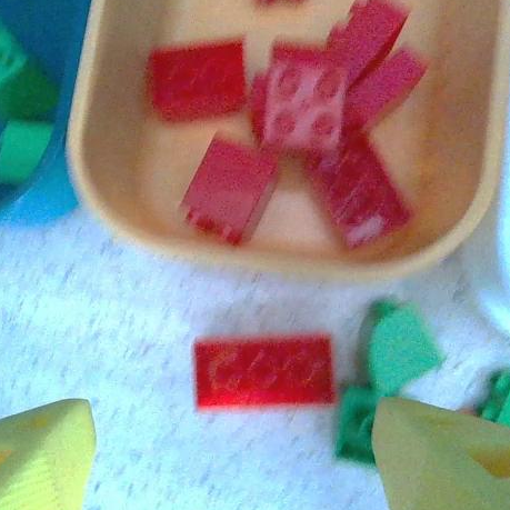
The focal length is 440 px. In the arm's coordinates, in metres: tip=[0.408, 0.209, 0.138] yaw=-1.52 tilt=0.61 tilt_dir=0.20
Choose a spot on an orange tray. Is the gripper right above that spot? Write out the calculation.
Orange tray: pixel (291, 260)
Spot straight below the gripper: (256, 369)
Offset right in the picture ≈ 0.015 m
Offset up in the picture ≈ 0.042 m
Picture right, in the arm's axes = (cos(yaw), sin(yaw)) = (cos(-1.52), sin(-1.52)) = (0.051, -0.999)
Picture up, in the arm's axes = (-sin(yaw), cos(yaw)) = (0.999, 0.051)
Move = offset right * picture right + offset up * picture up = 0.015 * (0.051, -0.999) + 0.042 * (0.999, 0.051) = (0.043, -0.013) m
Goal = tip + move = (0.408, 0.209) + (0.043, -0.013) = (0.451, 0.196) m
Length of the move = sqrt(0.043^2 + (-0.013)^2) = 0.045 m
Lined up (within 0.02 m)? 0.045 >= 0.02, so no
